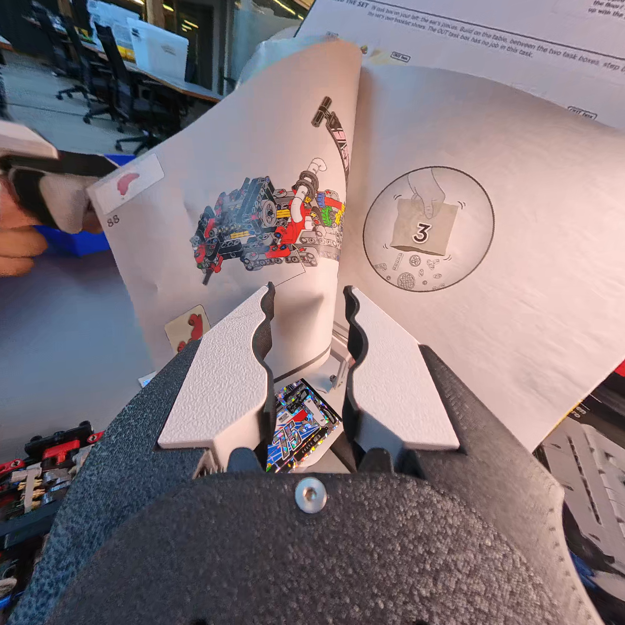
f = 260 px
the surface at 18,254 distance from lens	20.7cm
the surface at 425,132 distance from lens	18.5cm
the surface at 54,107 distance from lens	354.3cm
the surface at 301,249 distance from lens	15.0cm
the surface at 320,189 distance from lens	15.4cm
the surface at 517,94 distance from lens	16.3cm
